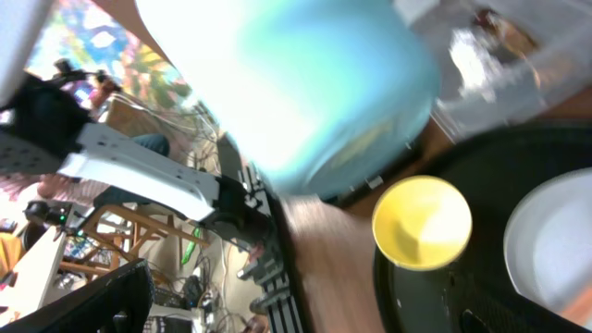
[request] Say whether the pale round plate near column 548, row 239 is less than 800 millimeters from the pincer tips. (Y/N)
[reply] Y.
